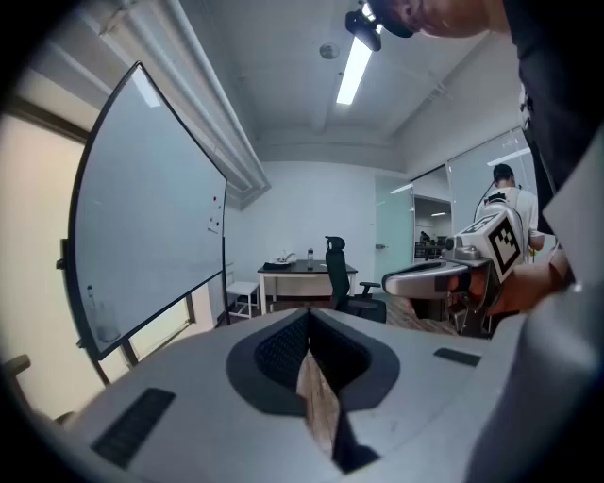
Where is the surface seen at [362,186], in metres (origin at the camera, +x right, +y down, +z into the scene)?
(1.136, -1.031, 2.554)

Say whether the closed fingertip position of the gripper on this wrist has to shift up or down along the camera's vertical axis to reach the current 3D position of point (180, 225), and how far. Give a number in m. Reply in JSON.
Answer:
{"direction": "up", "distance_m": 0.126}

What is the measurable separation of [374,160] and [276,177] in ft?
6.602

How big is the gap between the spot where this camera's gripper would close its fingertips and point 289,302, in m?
2.577

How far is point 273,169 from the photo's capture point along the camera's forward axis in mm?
2497

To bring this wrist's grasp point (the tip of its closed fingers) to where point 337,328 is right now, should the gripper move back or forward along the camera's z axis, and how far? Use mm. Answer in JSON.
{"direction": "back", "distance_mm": 34}

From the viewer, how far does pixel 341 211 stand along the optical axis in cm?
253.5

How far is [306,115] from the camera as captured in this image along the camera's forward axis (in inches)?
81.90

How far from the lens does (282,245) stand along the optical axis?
249.2cm

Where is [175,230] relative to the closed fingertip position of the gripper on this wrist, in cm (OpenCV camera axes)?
(-66.8, -9.8, 47.2)

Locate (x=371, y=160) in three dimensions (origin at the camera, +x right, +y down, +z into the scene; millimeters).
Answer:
(1380, -1619, 2557)

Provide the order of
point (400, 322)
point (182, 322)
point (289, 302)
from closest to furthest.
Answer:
point (182, 322)
point (400, 322)
point (289, 302)

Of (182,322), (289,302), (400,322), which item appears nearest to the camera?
(182,322)

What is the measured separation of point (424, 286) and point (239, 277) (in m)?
2.744

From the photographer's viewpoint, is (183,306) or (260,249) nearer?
(183,306)

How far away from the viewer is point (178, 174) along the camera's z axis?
1.825 feet

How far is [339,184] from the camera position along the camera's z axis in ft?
8.311

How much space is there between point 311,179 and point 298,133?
1078mm

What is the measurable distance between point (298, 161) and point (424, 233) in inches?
123.43

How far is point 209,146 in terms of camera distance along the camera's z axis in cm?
109.4

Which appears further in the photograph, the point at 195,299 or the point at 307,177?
the point at 307,177

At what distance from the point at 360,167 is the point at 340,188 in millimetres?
661

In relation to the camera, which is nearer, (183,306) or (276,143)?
(183,306)

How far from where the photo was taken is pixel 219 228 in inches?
46.91

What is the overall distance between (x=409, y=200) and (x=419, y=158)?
2.903 ft

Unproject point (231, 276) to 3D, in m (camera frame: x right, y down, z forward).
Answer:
(-1.182, 0.614, 2.138)

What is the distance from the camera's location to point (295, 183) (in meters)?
2.504
